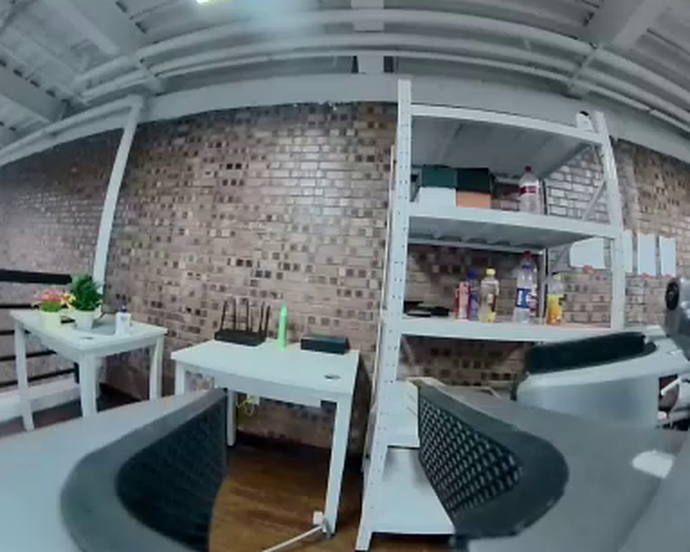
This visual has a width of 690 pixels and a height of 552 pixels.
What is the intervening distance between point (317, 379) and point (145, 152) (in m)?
2.229

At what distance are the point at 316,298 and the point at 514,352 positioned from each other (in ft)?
4.086

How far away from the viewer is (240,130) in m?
1.714

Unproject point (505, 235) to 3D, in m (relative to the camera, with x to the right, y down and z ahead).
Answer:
(0.747, -0.182, 1.164)

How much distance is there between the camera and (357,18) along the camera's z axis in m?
1.133

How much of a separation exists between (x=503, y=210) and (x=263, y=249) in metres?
1.546

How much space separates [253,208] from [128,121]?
141.5 centimetres

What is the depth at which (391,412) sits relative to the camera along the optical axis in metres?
0.931

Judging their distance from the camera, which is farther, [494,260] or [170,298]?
[170,298]

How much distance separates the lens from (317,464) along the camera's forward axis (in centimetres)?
152.1

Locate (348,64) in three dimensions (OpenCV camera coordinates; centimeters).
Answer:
(4.4, -156.7, 169.1)

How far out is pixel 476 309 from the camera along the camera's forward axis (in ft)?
3.654

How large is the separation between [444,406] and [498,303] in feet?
5.507

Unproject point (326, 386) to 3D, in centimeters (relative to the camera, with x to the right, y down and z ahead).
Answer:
(-6.5, 41.8, 98.6)

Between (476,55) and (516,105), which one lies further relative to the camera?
(516,105)

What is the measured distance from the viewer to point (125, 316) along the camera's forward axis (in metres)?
1.133

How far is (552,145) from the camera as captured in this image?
3.342 feet

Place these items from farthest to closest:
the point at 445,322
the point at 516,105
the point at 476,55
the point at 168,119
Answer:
1. the point at 168,119
2. the point at 516,105
3. the point at 476,55
4. the point at 445,322

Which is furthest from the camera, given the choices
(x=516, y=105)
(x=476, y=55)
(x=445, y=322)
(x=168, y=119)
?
(x=168, y=119)

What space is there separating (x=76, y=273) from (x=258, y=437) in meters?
2.130

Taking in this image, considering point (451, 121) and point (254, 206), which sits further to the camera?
point (254, 206)

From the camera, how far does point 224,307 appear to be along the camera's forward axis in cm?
152.4

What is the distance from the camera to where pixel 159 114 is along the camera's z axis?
1.788 m
